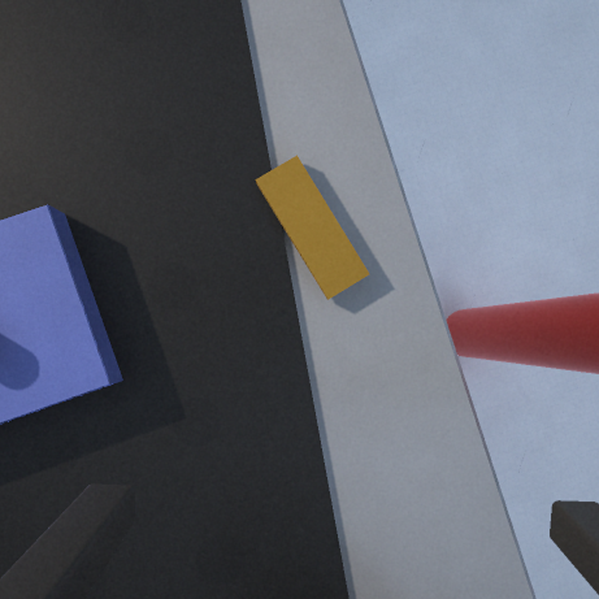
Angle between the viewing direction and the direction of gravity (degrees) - 4°
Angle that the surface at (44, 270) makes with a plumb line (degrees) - 90°
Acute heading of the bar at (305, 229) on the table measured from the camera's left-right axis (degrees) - 59°
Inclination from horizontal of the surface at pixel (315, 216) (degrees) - 0°
